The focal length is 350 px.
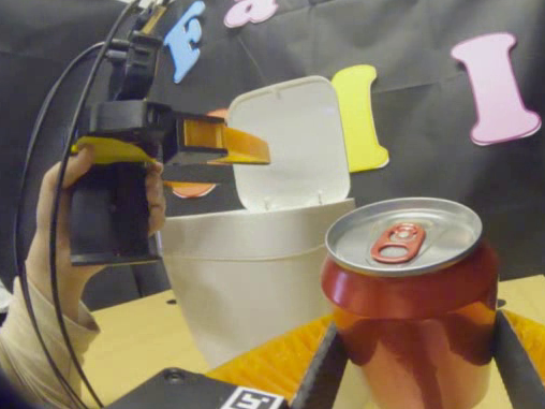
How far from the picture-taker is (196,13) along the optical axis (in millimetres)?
1208

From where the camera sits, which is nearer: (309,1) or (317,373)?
(317,373)

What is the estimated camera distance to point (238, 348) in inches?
13.02

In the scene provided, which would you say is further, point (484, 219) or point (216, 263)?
point (484, 219)

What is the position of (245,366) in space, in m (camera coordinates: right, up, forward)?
(-0.016, -0.062, 0.108)

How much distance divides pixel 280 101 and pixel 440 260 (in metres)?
0.434

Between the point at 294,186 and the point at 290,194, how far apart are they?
0.054 feet

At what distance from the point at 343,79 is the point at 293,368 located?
2.848 feet

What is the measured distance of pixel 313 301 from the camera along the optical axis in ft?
0.989

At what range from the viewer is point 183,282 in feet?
1.189

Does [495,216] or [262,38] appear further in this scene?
[262,38]

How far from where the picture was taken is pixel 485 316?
0.311 ft

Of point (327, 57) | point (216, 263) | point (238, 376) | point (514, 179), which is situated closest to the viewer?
point (238, 376)

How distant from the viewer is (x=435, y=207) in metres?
0.115

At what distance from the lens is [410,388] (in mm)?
106

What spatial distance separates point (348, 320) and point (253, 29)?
44.86 inches

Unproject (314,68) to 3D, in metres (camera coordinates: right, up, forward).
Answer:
(0.095, 0.424, 0.891)

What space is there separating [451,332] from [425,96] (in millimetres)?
765

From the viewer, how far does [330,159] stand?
0.450 meters

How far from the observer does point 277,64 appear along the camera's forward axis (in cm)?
96.1

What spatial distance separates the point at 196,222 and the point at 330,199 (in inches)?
8.07

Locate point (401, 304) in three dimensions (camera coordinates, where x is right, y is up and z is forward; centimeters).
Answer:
(3.5, -3.4, 9.2)

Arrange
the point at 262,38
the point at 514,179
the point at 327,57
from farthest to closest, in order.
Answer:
the point at 262,38 > the point at 327,57 > the point at 514,179
